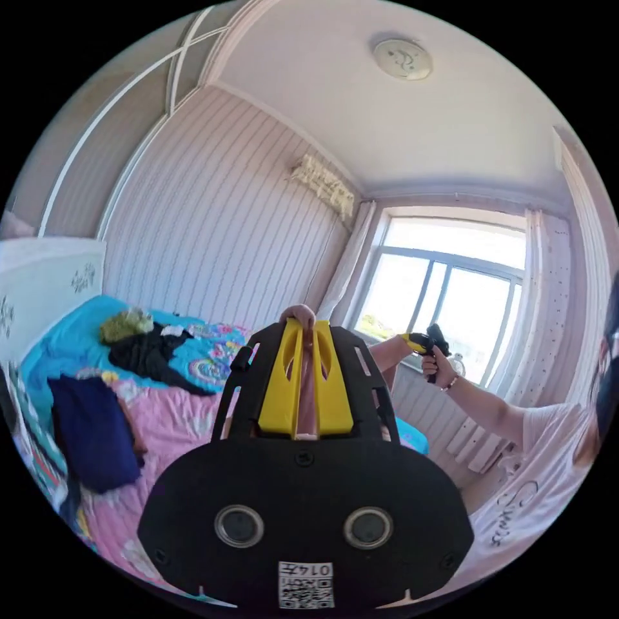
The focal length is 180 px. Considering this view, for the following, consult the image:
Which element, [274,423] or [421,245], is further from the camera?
[421,245]

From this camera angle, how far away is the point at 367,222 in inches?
92.63

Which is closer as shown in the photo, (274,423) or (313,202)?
(274,423)

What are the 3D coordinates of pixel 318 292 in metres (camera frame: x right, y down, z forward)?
(0.104, -0.338, 2.596)

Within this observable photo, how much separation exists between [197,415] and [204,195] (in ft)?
6.091

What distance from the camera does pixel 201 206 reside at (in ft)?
4.560

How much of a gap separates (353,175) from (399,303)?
6.180 ft

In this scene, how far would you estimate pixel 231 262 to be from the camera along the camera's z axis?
5.840 ft

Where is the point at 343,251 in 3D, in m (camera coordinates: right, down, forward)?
(0.493, -0.968, 2.594)

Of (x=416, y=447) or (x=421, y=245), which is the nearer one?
(x=416, y=447)

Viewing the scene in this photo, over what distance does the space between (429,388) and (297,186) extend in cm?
266.3

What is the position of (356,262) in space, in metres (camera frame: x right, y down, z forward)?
(0.645, -0.756, 2.445)

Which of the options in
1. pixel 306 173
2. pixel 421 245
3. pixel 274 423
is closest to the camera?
pixel 274 423

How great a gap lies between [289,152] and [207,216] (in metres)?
1.229

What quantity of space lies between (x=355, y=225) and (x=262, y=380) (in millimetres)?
2837

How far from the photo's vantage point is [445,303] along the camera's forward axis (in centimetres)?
172.6

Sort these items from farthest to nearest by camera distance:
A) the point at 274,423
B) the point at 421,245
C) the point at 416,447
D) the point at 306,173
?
the point at 421,245, the point at 306,173, the point at 416,447, the point at 274,423

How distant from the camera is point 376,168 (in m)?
1.755

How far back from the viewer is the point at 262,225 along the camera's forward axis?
5.985ft

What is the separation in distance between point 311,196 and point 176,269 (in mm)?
1768

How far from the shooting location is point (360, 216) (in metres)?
2.422

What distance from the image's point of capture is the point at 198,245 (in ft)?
4.993

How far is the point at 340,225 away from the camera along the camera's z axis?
2424 millimetres
